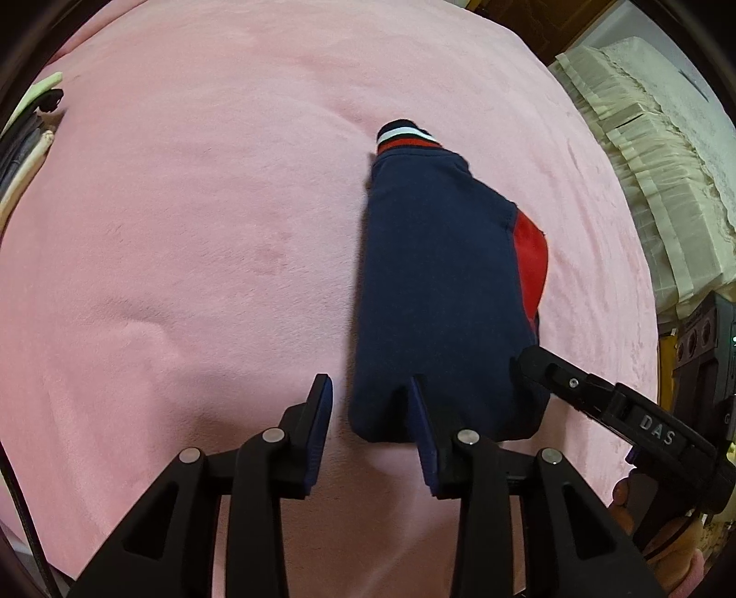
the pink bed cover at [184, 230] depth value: 0.15m
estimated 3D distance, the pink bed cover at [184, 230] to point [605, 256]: 0.45m
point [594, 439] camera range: 0.21m
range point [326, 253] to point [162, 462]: 0.17m
